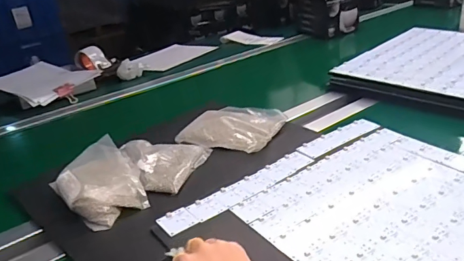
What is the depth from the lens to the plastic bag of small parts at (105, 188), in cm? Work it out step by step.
Edges: (93, 143), (149, 207)
Actual size parallel to the image plane ~ 13.7 cm
Size in pixels = sqrt((149 - 93)**2 + (207 - 143)**2) = 85 px
Focal length ~ 430 px
Depth = focal length * actual size / size in pixels = 430 * 13.7 / 85 = 69.3 cm
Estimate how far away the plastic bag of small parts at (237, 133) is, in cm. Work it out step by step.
Edges: (175, 140), (286, 117)
Actual size parallel to the image plane ~ 22.6 cm
Size in pixels = sqrt((286 - 175)**2 + (140 - 117)**2) = 113 px
Depth = focal length * actual size / size in pixels = 430 * 22.6 / 113 = 86.0 cm
